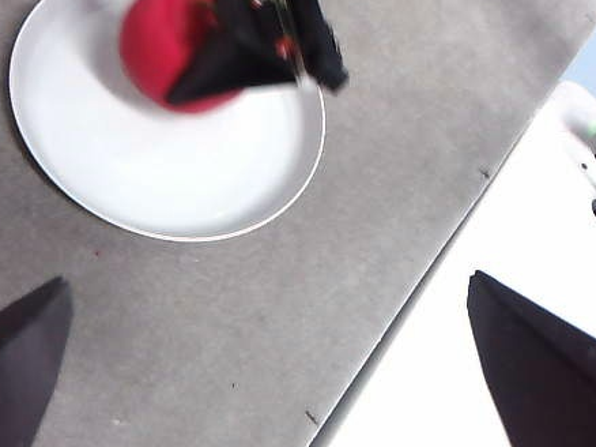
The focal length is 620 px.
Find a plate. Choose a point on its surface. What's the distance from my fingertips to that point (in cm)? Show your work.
Where the fingertips would meet: at (276, 291), depth ≈ 12.3 cm
Plate: at (162, 175), depth ≈ 35.2 cm
Forward = object depth - fingertip depth = 35.2 - 12.3 = 22.9 cm
Right of the fingertips ≈ -6.3 cm
Down from the fingertips ≈ -1.1 cm
Distance = √(forward² + right² + down²) = √(22.9² + (-6.3)² + (-1.1)²) = 23.8 cm
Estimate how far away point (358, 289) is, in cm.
37.3
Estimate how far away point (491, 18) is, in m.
0.54
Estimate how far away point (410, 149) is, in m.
0.44
